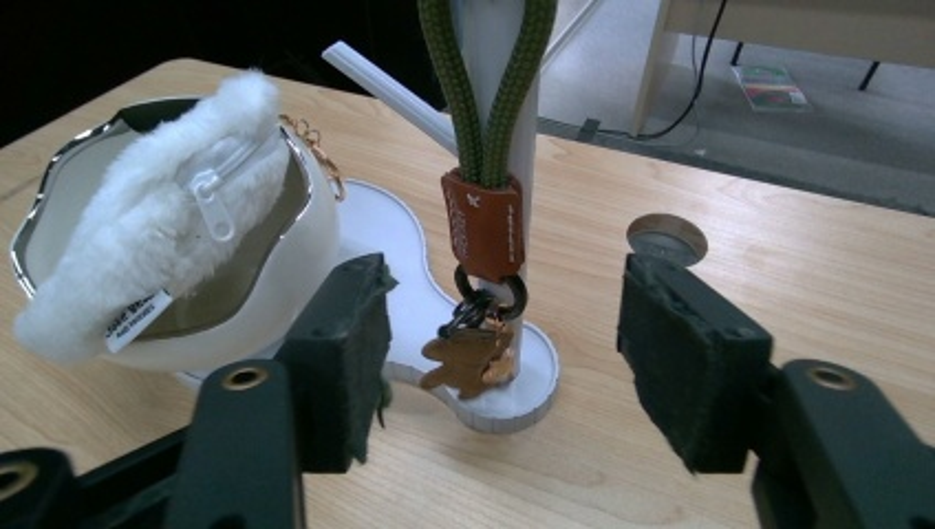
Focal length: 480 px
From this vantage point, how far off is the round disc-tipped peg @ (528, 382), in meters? About 0.231 meters
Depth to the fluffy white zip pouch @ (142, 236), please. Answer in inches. About 5.9 inches
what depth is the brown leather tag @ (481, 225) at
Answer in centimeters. About 13.9 centimeters
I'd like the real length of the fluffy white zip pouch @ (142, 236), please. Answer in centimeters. About 11.6 centimeters
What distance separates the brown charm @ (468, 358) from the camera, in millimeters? About 192 millimeters
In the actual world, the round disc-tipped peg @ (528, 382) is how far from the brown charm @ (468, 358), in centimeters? About 5.3 centimeters
